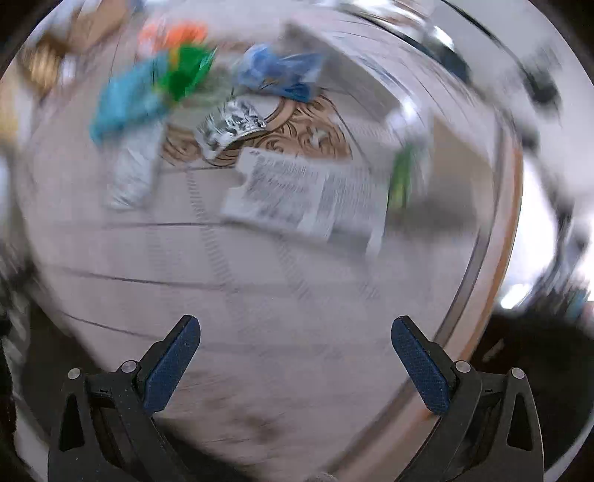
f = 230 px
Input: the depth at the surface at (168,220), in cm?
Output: 20.3 centimeters
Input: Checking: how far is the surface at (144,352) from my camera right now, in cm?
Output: 19.1 centimeters
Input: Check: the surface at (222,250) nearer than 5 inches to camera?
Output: nope
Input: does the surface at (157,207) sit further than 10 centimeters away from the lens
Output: yep
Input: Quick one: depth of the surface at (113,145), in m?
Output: 0.203 meters
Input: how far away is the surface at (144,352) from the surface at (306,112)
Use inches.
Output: 12.5 inches
